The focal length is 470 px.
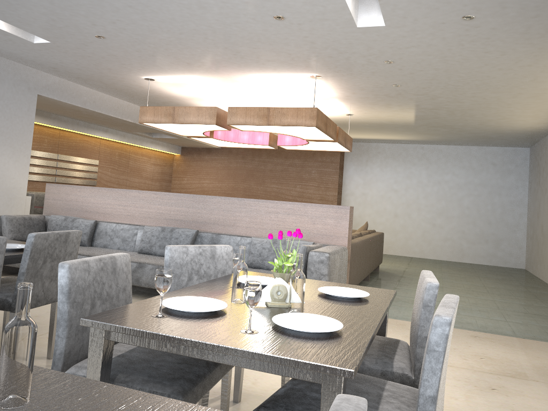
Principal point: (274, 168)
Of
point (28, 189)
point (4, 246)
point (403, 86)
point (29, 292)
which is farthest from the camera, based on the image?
point (28, 189)

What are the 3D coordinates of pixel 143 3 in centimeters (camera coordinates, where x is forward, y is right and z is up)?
(379, -105, 132)

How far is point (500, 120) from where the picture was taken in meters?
7.27

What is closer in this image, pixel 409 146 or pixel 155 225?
pixel 155 225

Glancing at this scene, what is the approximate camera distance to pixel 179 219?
5.19m

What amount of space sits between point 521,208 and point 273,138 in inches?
221

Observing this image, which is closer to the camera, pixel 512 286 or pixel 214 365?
pixel 214 365

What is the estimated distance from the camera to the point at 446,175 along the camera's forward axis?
33.9 feet

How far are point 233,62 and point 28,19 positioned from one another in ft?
6.66

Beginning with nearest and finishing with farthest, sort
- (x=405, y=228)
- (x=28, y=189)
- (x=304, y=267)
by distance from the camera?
1. (x=304, y=267)
2. (x=28, y=189)
3. (x=405, y=228)

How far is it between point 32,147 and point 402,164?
7.45 meters

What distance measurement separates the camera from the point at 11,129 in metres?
5.95

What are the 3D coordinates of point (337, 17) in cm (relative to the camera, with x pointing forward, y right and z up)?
(379, 51, 120)

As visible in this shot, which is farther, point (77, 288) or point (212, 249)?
point (212, 249)

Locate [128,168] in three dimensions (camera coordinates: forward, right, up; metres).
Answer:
(10.30, -3.16, -0.01)

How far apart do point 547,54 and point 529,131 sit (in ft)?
13.8

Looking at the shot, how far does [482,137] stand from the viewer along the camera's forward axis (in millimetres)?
8970

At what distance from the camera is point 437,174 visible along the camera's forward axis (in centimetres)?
1040

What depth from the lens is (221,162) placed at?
456 inches

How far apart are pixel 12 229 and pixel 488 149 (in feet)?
29.6

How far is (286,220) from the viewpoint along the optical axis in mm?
4793

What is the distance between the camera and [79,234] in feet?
8.62

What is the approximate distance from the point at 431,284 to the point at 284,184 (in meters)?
9.31
